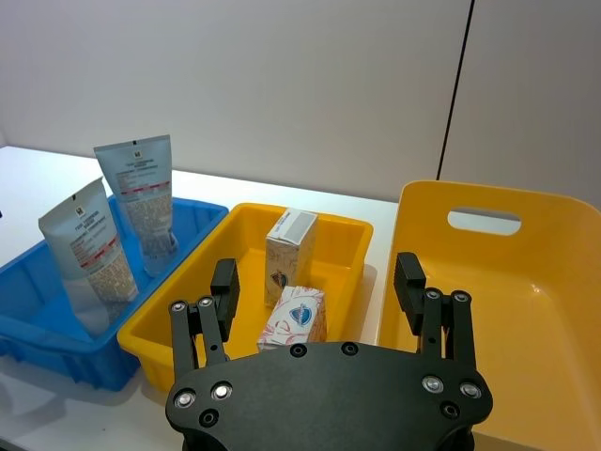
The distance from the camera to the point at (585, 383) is 31.4 centimeters.
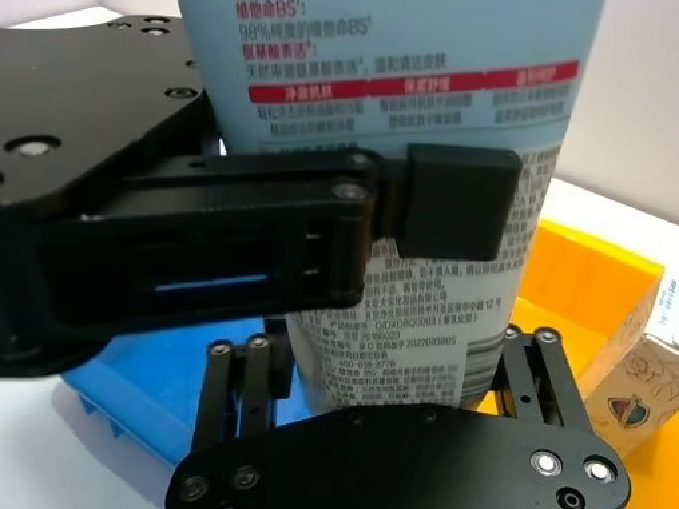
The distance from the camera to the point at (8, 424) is 30.4 centimeters.
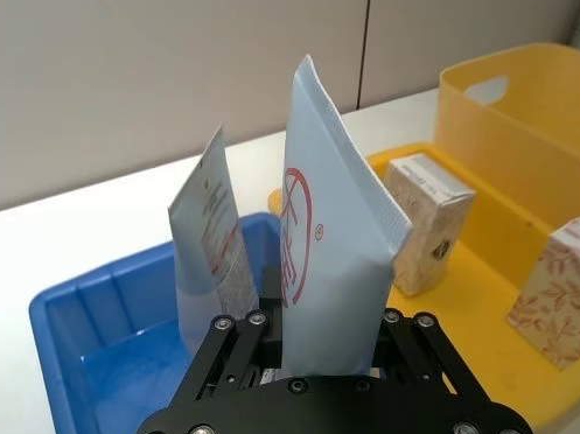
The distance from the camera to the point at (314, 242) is 11.6 centimeters.
